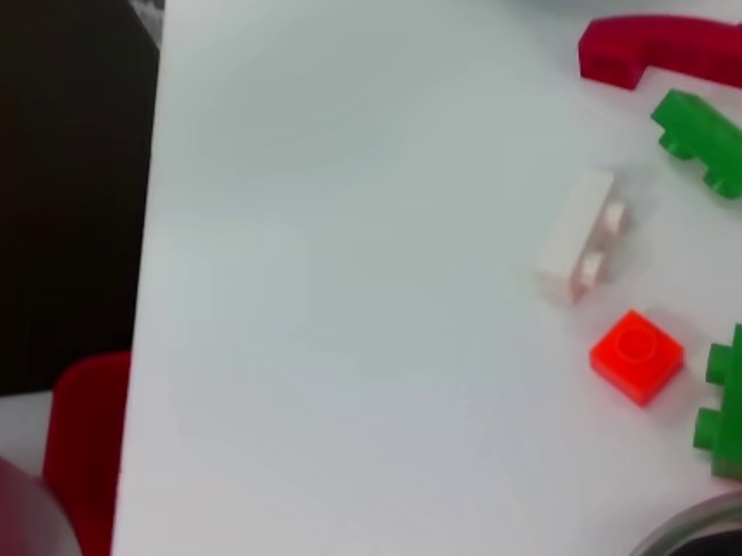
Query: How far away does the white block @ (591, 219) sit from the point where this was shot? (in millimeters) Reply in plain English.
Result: The distance between the lens and the white block @ (591, 219) is 262 millimeters.
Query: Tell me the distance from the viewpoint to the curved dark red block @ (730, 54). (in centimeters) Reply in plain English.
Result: In this image, the depth of the curved dark red block @ (730, 54) is roughly 27.7 centimeters.
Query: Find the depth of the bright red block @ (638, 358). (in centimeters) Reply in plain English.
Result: The range from the camera to the bright red block @ (638, 358) is 24.6 centimeters.
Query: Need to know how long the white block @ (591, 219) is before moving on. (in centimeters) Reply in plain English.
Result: The longest measurement of the white block @ (591, 219) is around 3.4 centimeters.
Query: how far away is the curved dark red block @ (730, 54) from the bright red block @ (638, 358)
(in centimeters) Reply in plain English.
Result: Measured in 3D, the distance from the bright red block @ (638, 358) to the curved dark red block @ (730, 54) is 8.7 centimeters.
